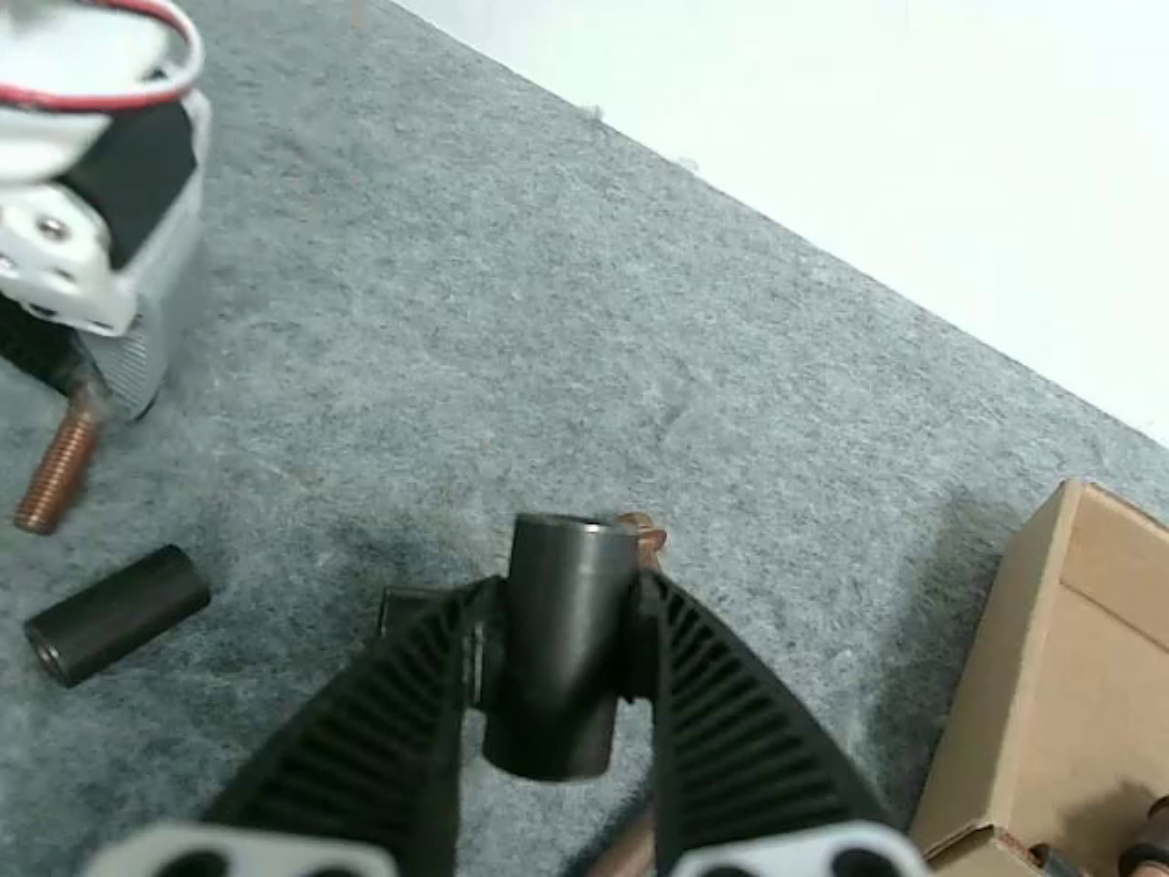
Q1. What's the distance from my viewpoint to the copper bolt at 59,475? No need to be exact.
A1. approximately 192 millimetres

Q2. How long is the copper bolt at 59,475, measured along its longest visible side? No need to be exact.
A2. approximately 32 millimetres

Q3. dist the cardboard box at 1053,750 to the copper bolt at 59,475? No need to be exact.
A3. approximately 285 millimetres

